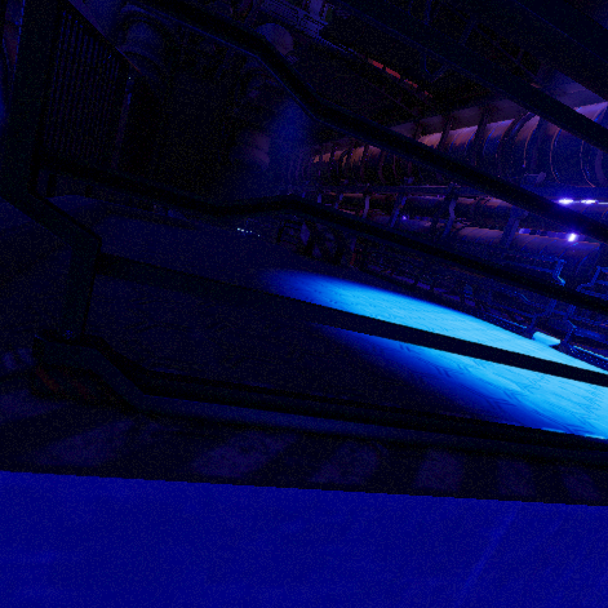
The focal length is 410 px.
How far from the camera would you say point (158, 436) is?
0.92 metres

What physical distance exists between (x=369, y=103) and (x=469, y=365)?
14.7 m

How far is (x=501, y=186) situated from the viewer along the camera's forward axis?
1223mm

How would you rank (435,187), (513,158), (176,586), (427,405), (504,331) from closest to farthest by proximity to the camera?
(176,586)
(427,405)
(504,331)
(513,158)
(435,187)

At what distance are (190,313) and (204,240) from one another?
424cm

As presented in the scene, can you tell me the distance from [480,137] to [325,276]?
7839mm

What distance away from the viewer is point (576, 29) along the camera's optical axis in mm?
1101

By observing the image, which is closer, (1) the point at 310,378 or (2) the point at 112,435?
(2) the point at 112,435

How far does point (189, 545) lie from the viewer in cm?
84

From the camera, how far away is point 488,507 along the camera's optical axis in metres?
1.14

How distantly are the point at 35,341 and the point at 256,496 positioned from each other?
0.60 metres

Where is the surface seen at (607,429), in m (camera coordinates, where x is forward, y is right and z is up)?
(2.34, 1.68, -0.70)

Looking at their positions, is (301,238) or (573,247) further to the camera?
(301,238)

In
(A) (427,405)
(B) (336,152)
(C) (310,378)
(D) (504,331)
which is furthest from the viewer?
(B) (336,152)

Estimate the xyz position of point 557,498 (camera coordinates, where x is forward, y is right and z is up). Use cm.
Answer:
(127, 77, -60)

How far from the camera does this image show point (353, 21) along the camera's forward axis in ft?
33.5

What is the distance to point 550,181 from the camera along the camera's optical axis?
9.98m

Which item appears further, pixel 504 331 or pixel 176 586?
pixel 504 331

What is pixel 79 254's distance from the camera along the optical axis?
0.87 metres

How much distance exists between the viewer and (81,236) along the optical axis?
86 cm

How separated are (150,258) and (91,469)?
2637mm

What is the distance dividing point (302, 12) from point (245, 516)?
38.8 metres

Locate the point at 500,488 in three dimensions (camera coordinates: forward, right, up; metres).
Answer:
(1.21, 0.57, -0.54)
